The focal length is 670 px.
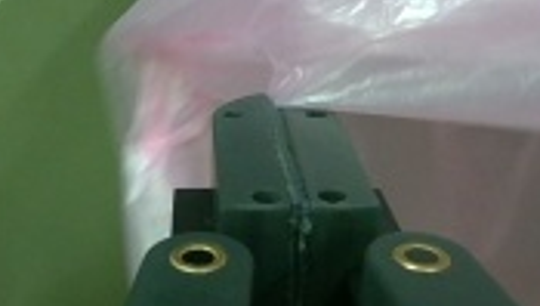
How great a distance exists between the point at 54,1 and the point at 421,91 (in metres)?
0.13

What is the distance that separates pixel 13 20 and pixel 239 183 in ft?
0.48

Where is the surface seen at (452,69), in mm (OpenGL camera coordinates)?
(33, 15, -124)

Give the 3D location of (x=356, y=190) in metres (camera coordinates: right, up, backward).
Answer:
(0.011, -0.005, -0.087)

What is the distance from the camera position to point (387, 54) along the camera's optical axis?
126 mm

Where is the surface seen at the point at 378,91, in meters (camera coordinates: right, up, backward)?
(0.019, 0.011, -0.124)

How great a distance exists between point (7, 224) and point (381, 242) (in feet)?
0.53

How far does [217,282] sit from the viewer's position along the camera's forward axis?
71 millimetres

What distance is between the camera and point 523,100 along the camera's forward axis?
123mm

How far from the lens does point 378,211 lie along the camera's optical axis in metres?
0.08

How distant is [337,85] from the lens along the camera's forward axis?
0.414 feet

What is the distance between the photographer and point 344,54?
0.418 ft

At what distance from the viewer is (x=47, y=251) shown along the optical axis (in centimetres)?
22.3

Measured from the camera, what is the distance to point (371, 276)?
75 mm

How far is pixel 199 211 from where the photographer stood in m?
0.09

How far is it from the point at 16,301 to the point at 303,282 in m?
0.15
